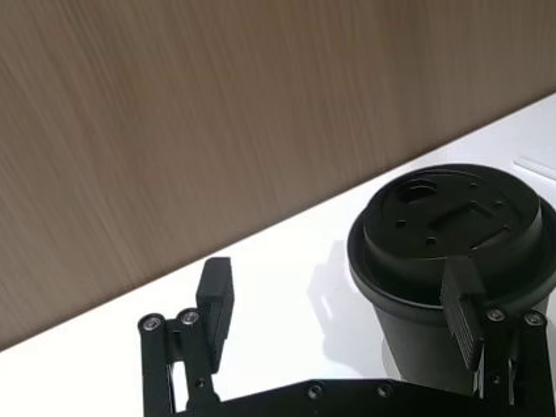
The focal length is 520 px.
the camera and pixel x=123, y=239 more than 200 millimeters apart? Yes or no?
Yes
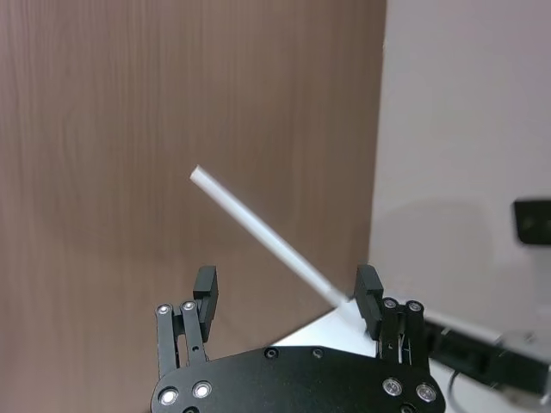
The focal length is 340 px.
the camera and pixel x=283, y=231 more than 300 millimeters apart? Yes or no?
Yes
